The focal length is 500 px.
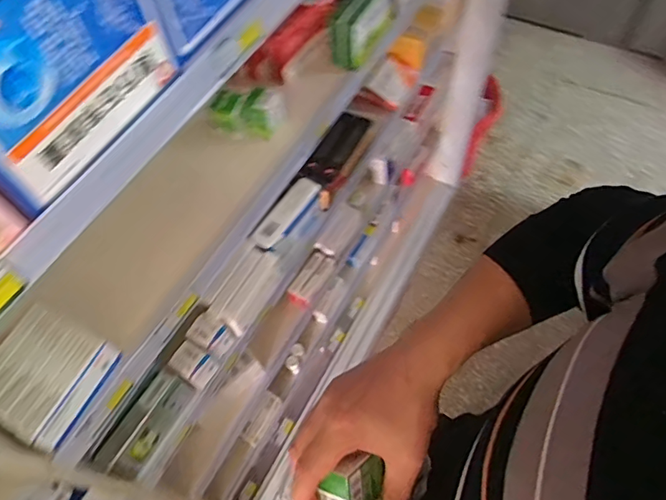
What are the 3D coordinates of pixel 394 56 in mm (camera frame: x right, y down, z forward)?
(131, -411, 1053)

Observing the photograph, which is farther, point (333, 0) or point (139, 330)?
point (333, 0)

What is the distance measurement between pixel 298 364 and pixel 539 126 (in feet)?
5.174

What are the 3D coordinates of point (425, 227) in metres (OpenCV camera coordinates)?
(0.325, -0.080, 1.733)

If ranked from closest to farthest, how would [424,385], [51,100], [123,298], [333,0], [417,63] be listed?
[51,100], [424,385], [123,298], [333,0], [417,63]

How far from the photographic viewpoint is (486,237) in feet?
5.887

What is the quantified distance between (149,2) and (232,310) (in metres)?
0.468

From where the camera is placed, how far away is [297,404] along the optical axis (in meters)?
1.355

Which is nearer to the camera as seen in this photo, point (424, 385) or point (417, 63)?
point (424, 385)

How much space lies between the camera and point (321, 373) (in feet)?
4.650

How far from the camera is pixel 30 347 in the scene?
500 mm

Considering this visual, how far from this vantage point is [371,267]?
1619mm

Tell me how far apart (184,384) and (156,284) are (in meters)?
0.159

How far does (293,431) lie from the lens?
1.353 m

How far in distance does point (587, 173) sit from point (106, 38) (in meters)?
2.073

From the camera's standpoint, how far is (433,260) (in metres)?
1.708

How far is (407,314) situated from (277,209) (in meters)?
0.907

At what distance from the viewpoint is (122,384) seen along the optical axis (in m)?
0.527

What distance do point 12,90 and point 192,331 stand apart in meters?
0.457

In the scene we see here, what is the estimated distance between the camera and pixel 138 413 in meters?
0.640

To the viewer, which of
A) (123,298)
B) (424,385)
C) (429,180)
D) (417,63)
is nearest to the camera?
(424,385)

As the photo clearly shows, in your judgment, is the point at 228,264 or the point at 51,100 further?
the point at 228,264

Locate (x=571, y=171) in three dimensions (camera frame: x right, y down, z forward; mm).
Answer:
(962, -315, 1996)
